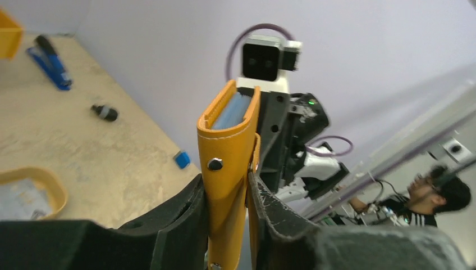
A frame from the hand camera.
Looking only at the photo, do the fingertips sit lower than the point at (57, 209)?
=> No.
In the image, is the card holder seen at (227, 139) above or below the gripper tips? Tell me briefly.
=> The card holder seen at (227, 139) appears above the gripper tips in the image.
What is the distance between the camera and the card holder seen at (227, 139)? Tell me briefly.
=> Around 108 mm.
